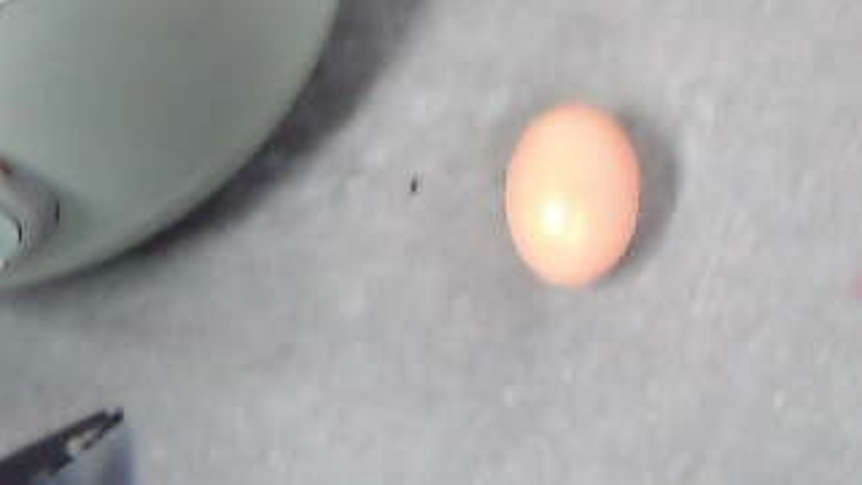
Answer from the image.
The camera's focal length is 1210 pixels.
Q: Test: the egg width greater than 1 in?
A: yes
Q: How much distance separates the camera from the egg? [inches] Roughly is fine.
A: around 14 in
